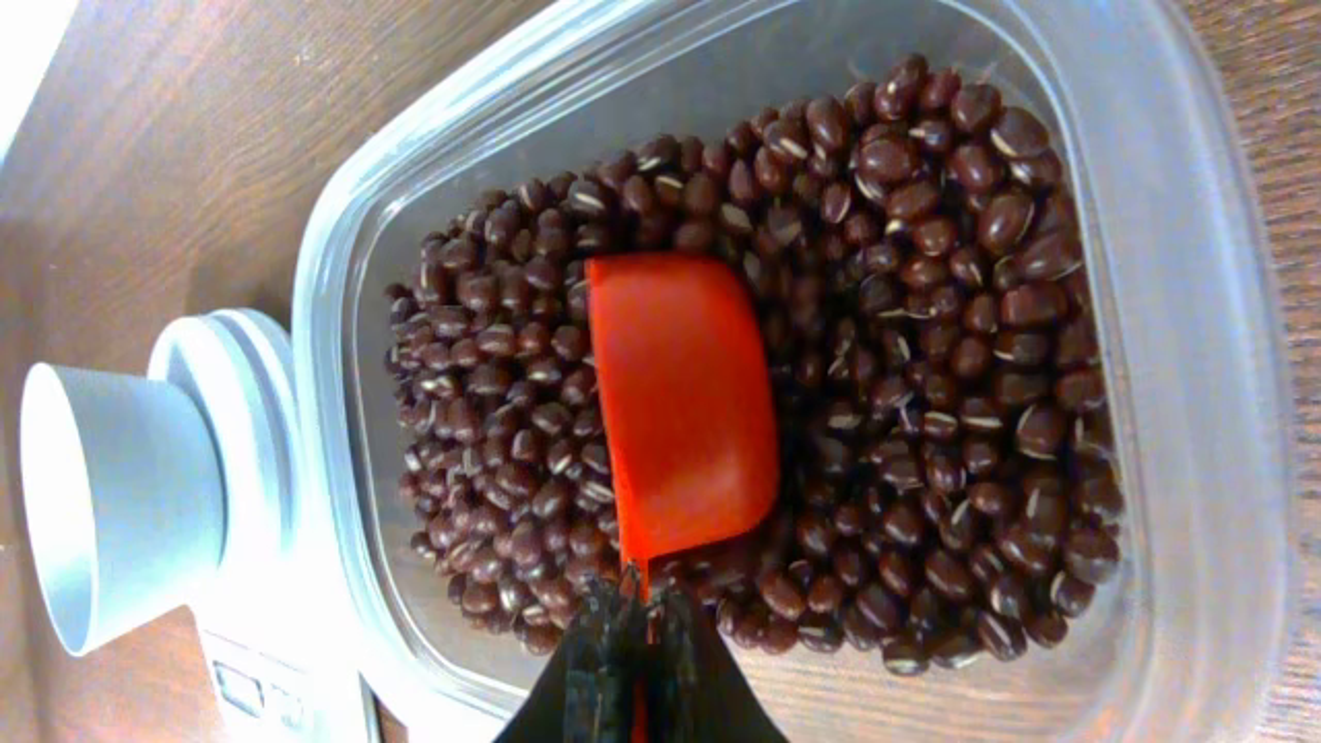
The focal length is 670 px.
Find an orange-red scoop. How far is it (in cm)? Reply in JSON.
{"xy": [675, 337], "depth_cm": 10.2}
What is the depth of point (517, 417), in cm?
13.3
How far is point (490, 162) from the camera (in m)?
0.122
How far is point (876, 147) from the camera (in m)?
0.097
